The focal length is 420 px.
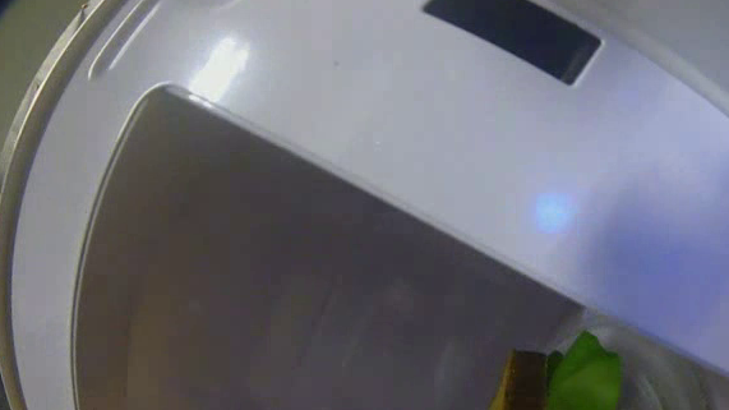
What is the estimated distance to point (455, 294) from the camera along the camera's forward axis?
0.228 m

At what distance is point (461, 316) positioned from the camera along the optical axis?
0.743ft

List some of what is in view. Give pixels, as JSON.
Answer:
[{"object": "microwave", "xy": [414, 98]}]

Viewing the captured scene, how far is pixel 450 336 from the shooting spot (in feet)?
0.746

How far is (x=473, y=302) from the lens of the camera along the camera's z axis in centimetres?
22.5
